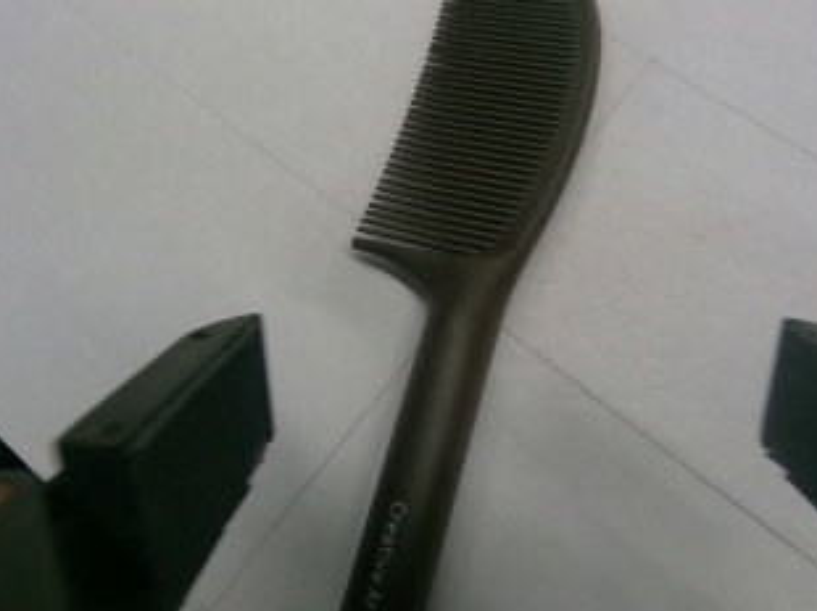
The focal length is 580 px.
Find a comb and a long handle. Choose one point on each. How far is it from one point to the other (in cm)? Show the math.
Comb: at (478, 169), depth ≈ 16.0 cm
Long handle: at (420, 480), depth ≈ 13.5 cm
Offset in the image plane ≈ 8.1 cm
Depth offset = 16.0 - 13.5 = 2.5 cm
Distance = √(offset in the image plane² + depth offset²) = √(8.1² + 2.5²) = 8.5 cm
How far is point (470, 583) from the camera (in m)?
0.14
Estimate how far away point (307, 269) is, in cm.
16.4
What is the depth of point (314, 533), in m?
0.15
